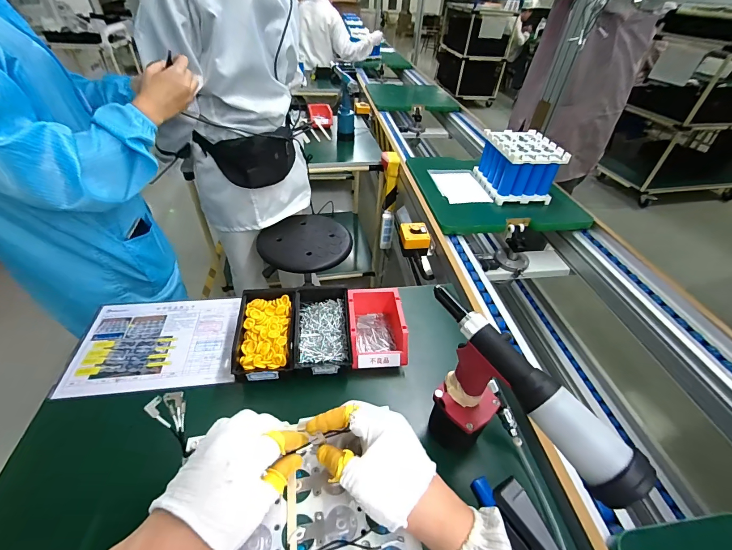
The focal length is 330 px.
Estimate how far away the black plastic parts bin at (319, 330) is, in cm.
65.2
